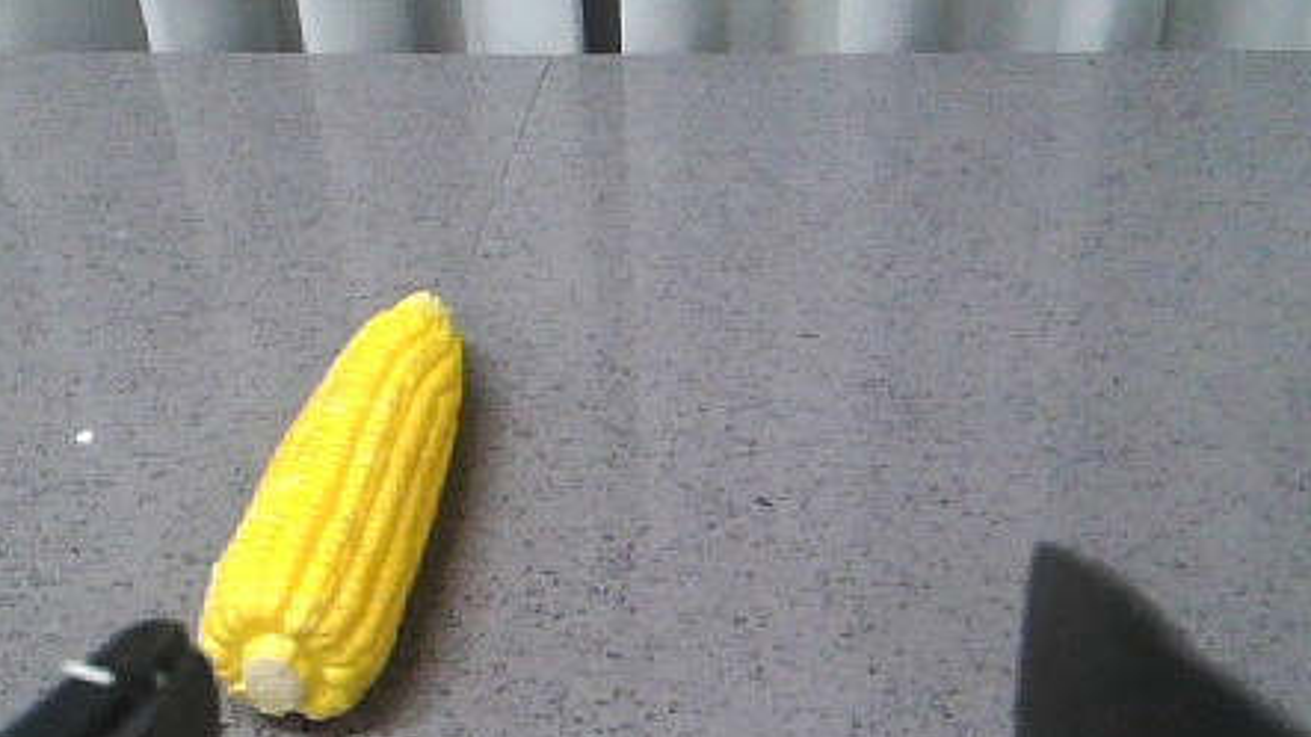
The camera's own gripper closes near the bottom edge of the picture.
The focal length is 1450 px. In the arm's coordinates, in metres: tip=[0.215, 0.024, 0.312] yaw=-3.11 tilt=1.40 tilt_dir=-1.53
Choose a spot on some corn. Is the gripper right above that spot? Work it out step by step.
Corn: pixel (315, 578)
Spot straight below the gripper: below the picture
Error right in the picture ≈ -0.088 m
Error up in the picture ≈ 0.196 m
Picture right, in the arm's axes = (cos(yaw), sin(yaw)) = (cos(-3.11), sin(-3.11)) = (-1.000, -0.032)
Picture up, in the arm's axes = (-sin(yaw), cos(yaw)) = (0.032, -1.000)
Move = error right * picture right + error up * picture up = -0.088 * (-1.000, -0.032) + 0.196 * (0.032, -1.000) = (0.094, -0.193) m
Target = tip + move = (0.215, 0.024) + (0.094, -0.193) = (0.309, -0.169) m
Distance to move = sqrt(0.094^2 + (-0.193)^2) = 0.215 m
Lined up (within 0.02 m)? 0.215 >= 0.02, so no
